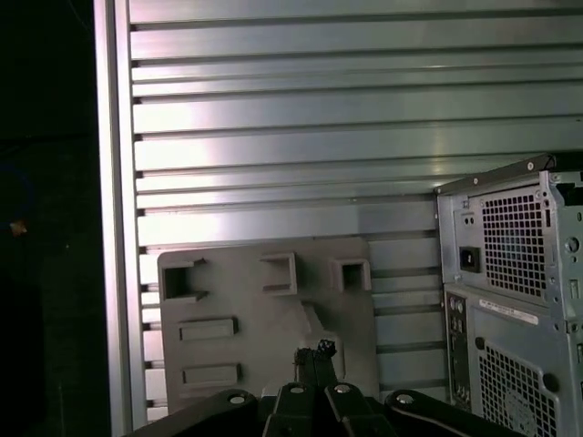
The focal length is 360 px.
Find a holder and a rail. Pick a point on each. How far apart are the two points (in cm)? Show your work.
Holder: pixel (247, 301), depth: about 37.1 cm
Rail: pixel (114, 219), depth: about 37.8 cm
Difference across the image: about 16.4 cm
Depth difference = 37.8 - 37.1 = 0.7 cm
Distance = sqrt(difference across the image^2 + depth difference^2) = sqrt(16.4^2 + 0.7^2) = 16.4 cm
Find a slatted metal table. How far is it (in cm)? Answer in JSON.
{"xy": [291, 119], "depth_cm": 38.6}
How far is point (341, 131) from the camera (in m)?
0.386
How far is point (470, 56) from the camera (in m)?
0.392
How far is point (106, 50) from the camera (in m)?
0.383
